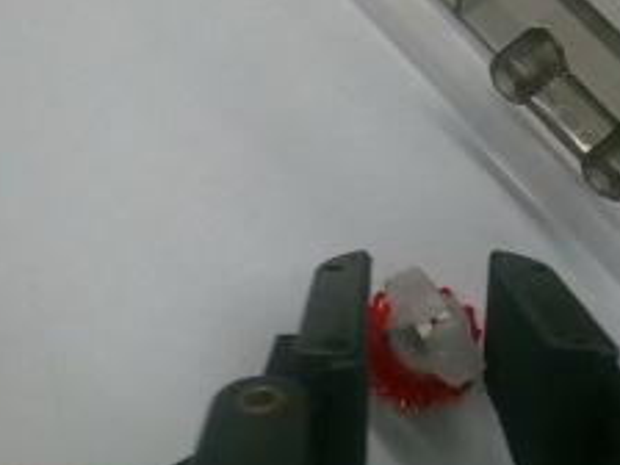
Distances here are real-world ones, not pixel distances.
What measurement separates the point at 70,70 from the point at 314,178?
0.181ft

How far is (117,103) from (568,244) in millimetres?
95

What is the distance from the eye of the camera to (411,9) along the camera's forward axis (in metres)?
0.13

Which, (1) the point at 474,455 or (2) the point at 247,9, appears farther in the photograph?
(2) the point at 247,9

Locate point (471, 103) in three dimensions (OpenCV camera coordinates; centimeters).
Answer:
(3.4, -2.7, 12.5)

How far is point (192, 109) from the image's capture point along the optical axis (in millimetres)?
127

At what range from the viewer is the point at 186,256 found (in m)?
0.12

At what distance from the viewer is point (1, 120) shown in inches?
5.01

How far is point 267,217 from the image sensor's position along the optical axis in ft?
0.39

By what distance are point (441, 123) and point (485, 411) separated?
0.06 metres

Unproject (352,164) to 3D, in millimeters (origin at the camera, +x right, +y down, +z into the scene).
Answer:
(9, -14, 122)

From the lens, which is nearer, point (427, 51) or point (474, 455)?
point (474, 455)

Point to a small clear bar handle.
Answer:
(577, 112)

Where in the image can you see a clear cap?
[422, 344]

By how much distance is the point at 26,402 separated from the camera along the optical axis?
0.11 metres

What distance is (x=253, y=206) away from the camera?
0.395 ft

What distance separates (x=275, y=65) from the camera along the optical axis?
129mm

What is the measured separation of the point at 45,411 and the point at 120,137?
0.177 feet
